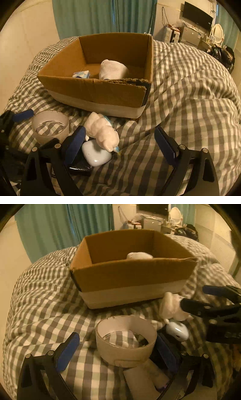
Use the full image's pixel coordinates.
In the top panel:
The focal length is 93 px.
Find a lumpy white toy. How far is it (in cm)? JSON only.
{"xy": [104, 132], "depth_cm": 13.3}
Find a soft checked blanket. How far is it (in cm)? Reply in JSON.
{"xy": [188, 90], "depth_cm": 14.2}
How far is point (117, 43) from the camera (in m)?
0.228
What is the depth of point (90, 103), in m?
0.150
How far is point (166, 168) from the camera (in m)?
0.077
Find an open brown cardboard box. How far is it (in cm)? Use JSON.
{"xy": [96, 90], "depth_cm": 11.7}
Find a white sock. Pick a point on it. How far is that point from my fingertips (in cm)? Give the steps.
Where the fingertips would meet: at (120, 127), depth ≈ 12.9 cm
White sock: at (112, 70), depth ≈ 19.4 cm
Ahead = object depth - fingertip depth = 19.4 - 12.9 = 6.5 cm
Right of the fingertips ≈ -1.7 cm
Down from the fingertips ≈ -10.4 cm
Total distance = sqrt(ahead^2 + right^2 + down^2) = sqrt(6.5^2 + (-1.7)^2 + (-10.4)^2) = 12.4 cm
